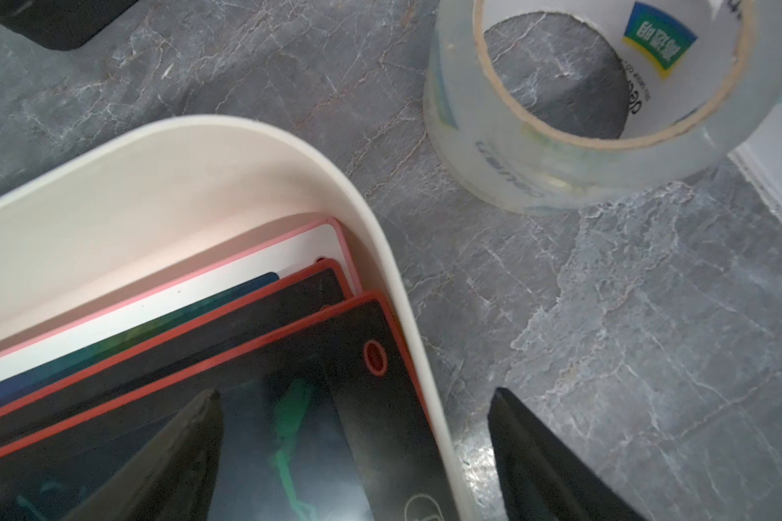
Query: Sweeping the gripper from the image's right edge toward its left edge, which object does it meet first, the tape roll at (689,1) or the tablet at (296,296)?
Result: The tape roll.
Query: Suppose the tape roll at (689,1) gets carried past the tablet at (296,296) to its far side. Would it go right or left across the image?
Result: Left.
